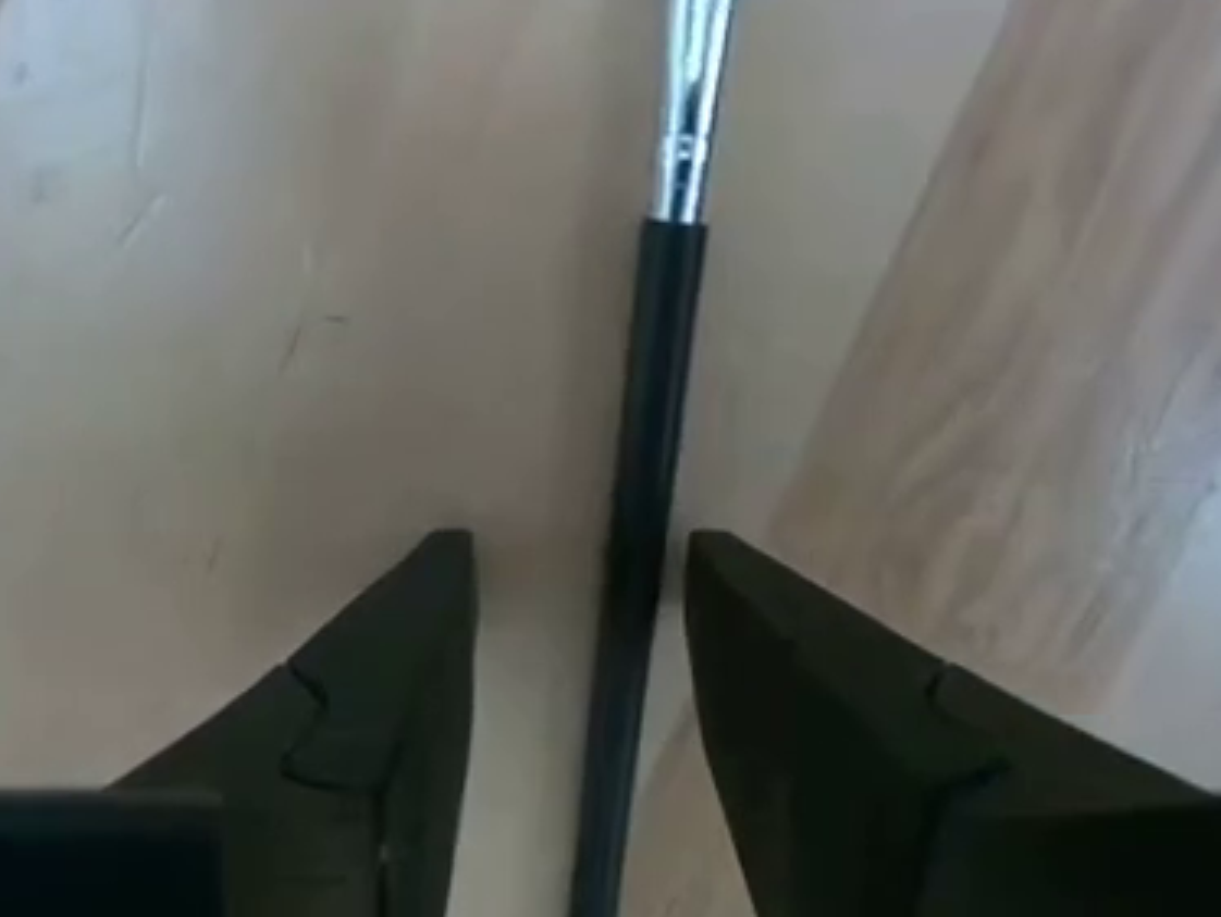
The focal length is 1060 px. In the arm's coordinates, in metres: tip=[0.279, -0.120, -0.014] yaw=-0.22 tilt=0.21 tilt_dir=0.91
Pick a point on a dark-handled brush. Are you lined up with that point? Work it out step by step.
Dark-handled brush: pixel (654, 357)
Spot straight below the gripper: (586, 580)
Error right in the image ~ 0.006 m
Error up in the image ~ 0.024 m
Image right, in the arm's axes = (cos(yaw), sin(yaw)) = (cos(-0.22), sin(-0.22)) = (0.976, -0.218)
Image up, in the arm's axes = (-sin(yaw), cos(yaw)) = (0.218, 0.976)
Move = error right * image right + error up * image up = 0.006 * (0.976, -0.218) + 0.024 * (0.218, 0.976) = (0.011, 0.022) m
New position = tip + move = (0.279, -0.120) + (0.011, 0.022) = (0.290, -0.098) m
Length of the move = sqrt(0.011**2 + 0.022**2) = 0.025 m
Lined up (within 0.02 m)? 0.025 >= 0.02, so no
